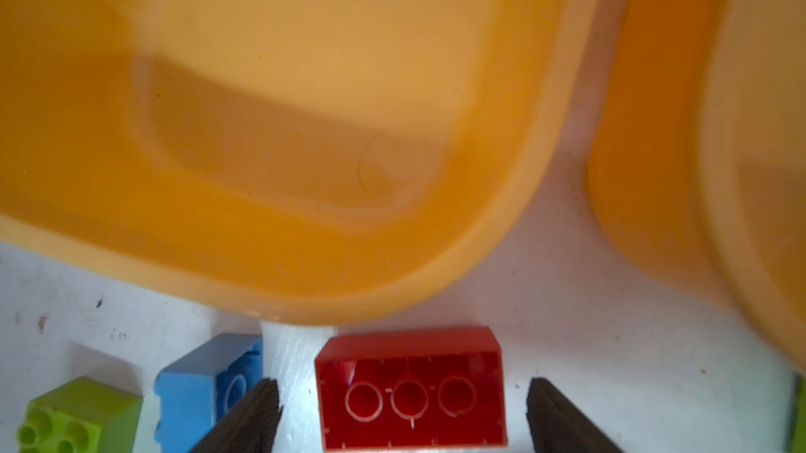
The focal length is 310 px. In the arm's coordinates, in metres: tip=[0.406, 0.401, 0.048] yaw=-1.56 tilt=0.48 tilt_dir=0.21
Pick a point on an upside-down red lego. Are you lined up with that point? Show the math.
Upside-down red lego: pixel (411, 391)
Where the gripper would land: (398, 381)
Error right in the picture ≈ 0.004 m
Error up in the picture ≈ -0.004 m
Picture right, in the arm's axes = (cos(yaw), sin(yaw)) = (cos(-1.56), sin(-1.56)) = (0.011, -1.000)
Picture up, in the arm's axes = (-sin(yaw), cos(yaw)) = (1.000, 0.011)
Move = error right * picture right + error up * picture up = 0.004 * (0.011, -1.000) + (-0.004) * (1.000, 0.011) = (-0.004, -0.004) m
Target = tip + move = (0.406, 0.401) + (-0.004, -0.004) = (0.402, 0.397) m
Length of the move = sqrt((-0.004)^2 + (-0.004)^2) = 0.006 m
Lined up (within 0.02 m)? 0.006 < 0.02, so yes
